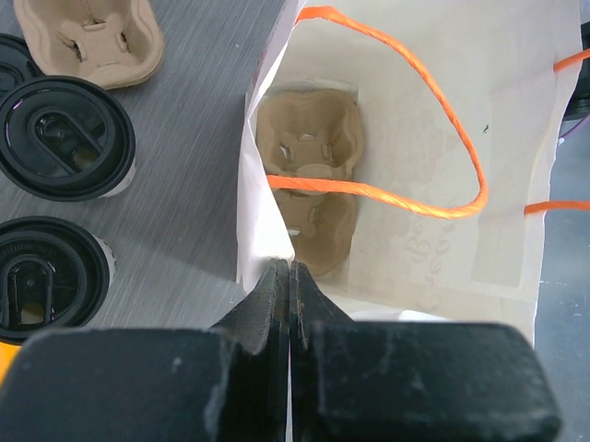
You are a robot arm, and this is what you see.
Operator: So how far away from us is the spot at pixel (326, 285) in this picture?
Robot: About 0.394 m.
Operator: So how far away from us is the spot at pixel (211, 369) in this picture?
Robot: About 0.032 m.
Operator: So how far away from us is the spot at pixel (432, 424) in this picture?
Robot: About 0.029 m.
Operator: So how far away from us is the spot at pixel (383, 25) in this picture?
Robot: About 0.260 m.
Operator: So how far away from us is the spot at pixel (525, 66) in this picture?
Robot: About 0.206 m.
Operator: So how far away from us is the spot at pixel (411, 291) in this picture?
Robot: About 0.269 m.
